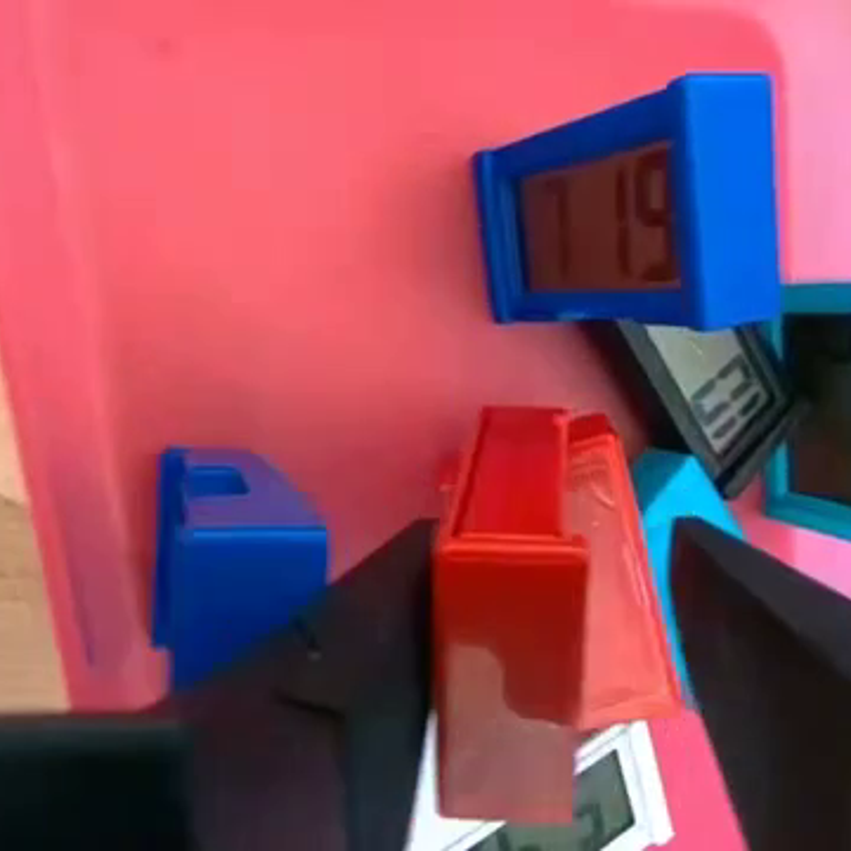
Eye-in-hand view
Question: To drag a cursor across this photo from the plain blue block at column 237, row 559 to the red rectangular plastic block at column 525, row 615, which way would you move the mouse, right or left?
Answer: Right.

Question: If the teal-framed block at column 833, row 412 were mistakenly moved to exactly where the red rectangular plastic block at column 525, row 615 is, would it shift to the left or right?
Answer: Left.

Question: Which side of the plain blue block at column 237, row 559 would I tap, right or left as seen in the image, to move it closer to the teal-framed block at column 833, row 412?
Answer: Left.

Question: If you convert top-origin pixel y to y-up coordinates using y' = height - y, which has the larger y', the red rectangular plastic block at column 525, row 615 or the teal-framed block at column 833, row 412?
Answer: The teal-framed block.

